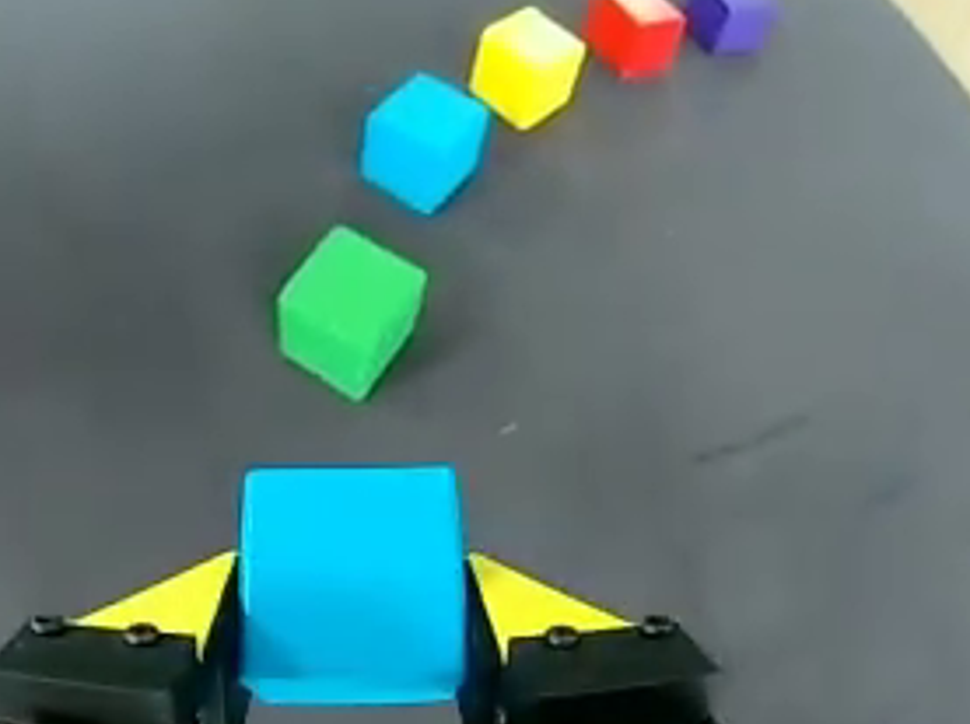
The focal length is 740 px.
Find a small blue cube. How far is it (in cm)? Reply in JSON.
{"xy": [432, 127], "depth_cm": 23.4}
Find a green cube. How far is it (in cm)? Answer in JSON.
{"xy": [351, 295], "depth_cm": 19.6}
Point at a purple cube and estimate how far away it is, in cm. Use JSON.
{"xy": [726, 15], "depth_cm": 30.6}
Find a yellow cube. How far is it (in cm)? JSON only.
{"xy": [534, 57], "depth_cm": 26.1}
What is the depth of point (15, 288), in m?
0.22
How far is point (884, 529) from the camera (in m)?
0.20
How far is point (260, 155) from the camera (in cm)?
26.0
